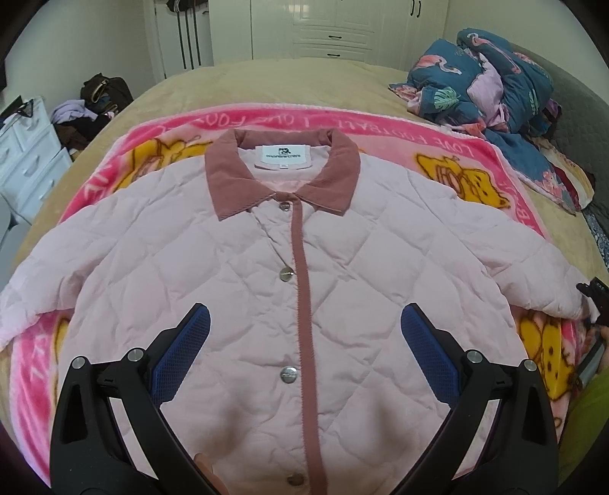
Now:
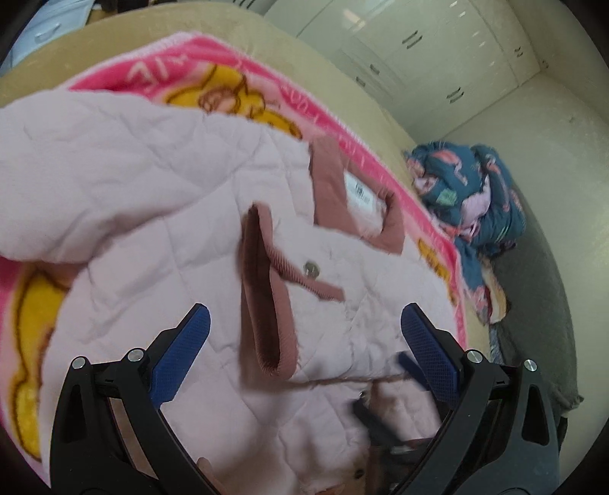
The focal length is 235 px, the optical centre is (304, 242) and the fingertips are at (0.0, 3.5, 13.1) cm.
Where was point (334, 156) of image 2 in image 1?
[227, 144]
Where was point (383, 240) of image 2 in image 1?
[316, 180]
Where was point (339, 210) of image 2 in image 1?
[237, 185]
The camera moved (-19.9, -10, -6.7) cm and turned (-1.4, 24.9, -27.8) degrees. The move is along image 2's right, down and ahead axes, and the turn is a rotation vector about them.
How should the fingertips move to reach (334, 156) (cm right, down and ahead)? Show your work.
Match in image 1: (227, 144)
Lens distortion: noticeable, but triangulation still works here
With the camera's turn undone = (227, 144) rotated by (1.4, -24.9, 27.8) degrees = (167, 56)
Disparity in x = 167 − 334 = -167 px
Pixels from centre = 167 − 304 = -137 px
Depth = (focal length × move right − pixels from centre × move ahead) / disparity = (235 × (-19.9) − (-137) × (-6.7)) / (-167) = (-4676.5 − 917.9) / (-167) = -5594.4 / (-167) = 33.5 cm
Right of the camera ≈ 4.6 cm
Down from the camera ≈ -12.9 cm
From the fingertips = (right, down, depth) − fingertips = (4.6, -12.9, 33.5) − (0.0, 3.5, 13.1) = (4.6, -16.4, 20.4) cm
If I closed now, would that point be between the fingertips? no
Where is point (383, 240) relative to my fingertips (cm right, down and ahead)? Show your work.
Match in image 1: (316, 180)
Lens distortion: small
With the camera's turn undone = (316, 180) rotated by (1.4, -24.9, 27.8) degrees = (245, 159)
Disparity in x = 245 − 383 = -138 px
Pixels from centre = 245 − 304 = -59 px
Depth = (focal length × move right − pixels from centre × move ahead) / disparity = (235 × (-19.9) − (-59) × (-6.7)) / (-138) = (-4676.5 − 395.3) / (-138) = -5071.8 / (-138) = 36.8 cm
Right of the camera ≈ 12.9 cm
Down from the camera ≈ -0.3 cm
From the fingertips = (right, down, depth) − fingertips = (12.9, -0.3, 36.8) − (0.0, 3.5, 13.1) = (12.9, -3.8, 23.7) cm
If I closed now, would that point be between the fingertips? no
